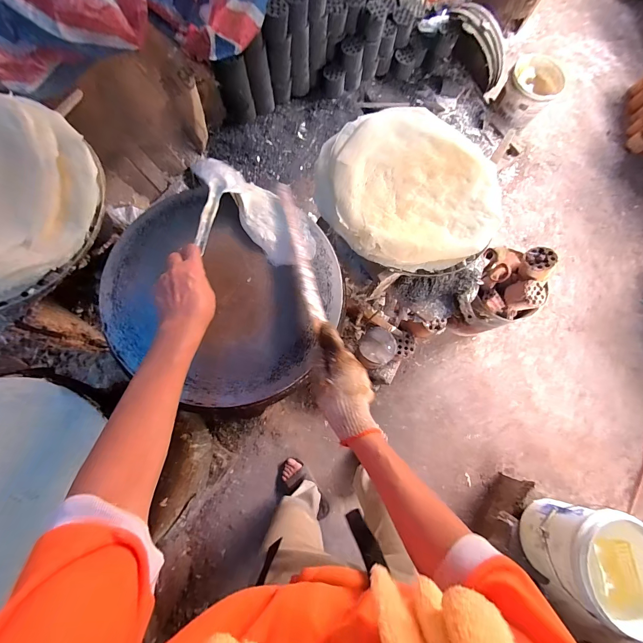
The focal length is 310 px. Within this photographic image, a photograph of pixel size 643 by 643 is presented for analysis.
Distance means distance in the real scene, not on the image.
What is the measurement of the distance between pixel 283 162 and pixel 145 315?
113.1 centimetres

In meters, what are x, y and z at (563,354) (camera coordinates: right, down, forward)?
(1.147, 0.158, 1.464)

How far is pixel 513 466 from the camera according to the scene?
131.1cm

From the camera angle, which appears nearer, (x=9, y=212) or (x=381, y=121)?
(x=9, y=212)

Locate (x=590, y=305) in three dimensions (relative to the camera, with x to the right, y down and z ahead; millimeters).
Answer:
(1316, -79, 1516)

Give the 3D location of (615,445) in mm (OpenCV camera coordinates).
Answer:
(1267, 536, 1332)

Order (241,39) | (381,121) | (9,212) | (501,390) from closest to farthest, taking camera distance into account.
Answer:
(9,212) → (381,121) → (241,39) → (501,390)

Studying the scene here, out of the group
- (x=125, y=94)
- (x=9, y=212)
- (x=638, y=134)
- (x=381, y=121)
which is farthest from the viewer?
(x=638, y=134)

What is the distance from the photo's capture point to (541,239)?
1564 mm

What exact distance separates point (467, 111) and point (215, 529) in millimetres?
2159

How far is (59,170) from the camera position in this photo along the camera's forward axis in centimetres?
49.6

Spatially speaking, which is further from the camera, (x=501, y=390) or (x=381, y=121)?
(x=501, y=390)

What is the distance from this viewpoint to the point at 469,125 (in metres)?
1.53

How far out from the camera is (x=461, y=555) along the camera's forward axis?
29.9cm

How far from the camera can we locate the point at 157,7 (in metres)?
0.93

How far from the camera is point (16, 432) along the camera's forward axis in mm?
436

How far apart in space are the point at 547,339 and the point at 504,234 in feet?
1.83

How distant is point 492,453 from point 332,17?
192.9 centimetres

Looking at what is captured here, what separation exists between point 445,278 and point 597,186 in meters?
1.63

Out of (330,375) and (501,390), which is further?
(501,390)

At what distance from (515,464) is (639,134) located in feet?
6.18

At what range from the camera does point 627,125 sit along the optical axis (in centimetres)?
174.7

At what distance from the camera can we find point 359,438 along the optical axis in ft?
1.24
